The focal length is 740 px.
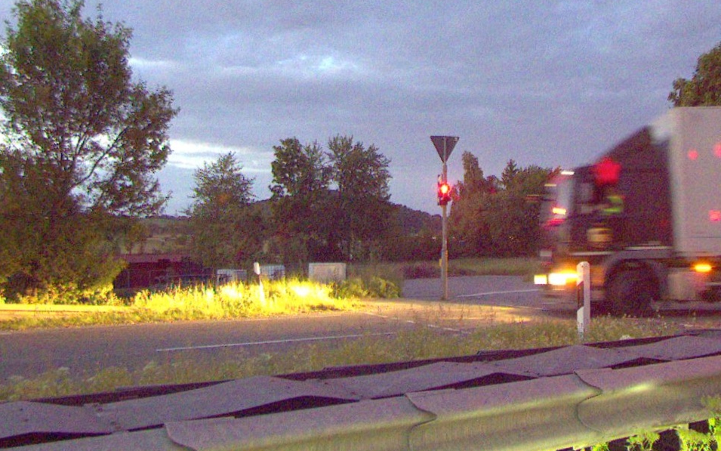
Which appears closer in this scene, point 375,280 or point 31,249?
point 31,249

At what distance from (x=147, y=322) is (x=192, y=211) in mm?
57629

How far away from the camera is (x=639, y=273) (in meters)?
14.9

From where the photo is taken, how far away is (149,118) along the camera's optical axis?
55.0ft

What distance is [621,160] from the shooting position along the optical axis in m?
15.3

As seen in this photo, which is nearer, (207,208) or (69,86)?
(69,86)

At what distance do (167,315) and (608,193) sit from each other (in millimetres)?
10112

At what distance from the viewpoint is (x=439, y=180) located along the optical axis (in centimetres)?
2081

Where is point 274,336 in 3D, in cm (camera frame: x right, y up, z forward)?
(-138, -170, 1187)

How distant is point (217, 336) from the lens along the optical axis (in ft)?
38.9

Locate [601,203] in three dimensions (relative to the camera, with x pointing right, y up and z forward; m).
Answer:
(4.71, 0.41, 14.61)

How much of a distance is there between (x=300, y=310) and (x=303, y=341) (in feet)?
16.8

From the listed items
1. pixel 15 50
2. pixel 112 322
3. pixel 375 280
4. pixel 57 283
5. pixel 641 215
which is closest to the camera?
pixel 112 322

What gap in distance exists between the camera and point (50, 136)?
1644 cm

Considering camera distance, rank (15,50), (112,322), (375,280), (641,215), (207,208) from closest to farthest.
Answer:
(112,322) → (641,215) → (15,50) → (375,280) → (207,208)

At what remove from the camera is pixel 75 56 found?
50.4ft

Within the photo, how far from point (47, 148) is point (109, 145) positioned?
1.91 metres

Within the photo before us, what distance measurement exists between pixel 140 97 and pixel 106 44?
130 cm

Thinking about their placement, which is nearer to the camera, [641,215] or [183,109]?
[641,215]

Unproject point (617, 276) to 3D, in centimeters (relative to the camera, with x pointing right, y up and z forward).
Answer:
(509, -97, 1477)

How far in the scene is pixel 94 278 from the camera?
56.4 ft

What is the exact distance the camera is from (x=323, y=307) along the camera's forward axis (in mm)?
17178

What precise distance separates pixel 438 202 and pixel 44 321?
430 inches
